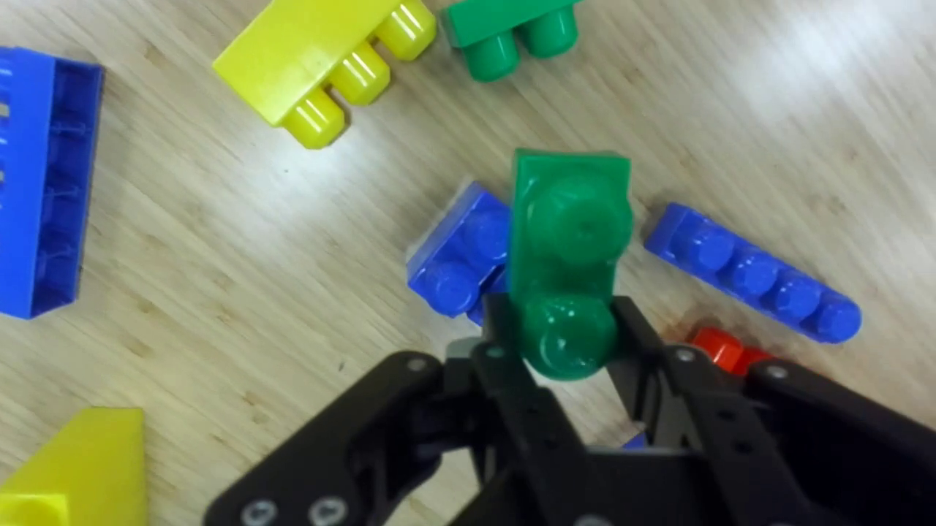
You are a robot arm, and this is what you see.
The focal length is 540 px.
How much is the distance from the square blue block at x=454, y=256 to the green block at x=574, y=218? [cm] 13.1 cm
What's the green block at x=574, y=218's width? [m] 0.031 m
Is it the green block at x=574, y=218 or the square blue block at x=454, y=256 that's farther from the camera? the square blue block
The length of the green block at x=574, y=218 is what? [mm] 63 mm
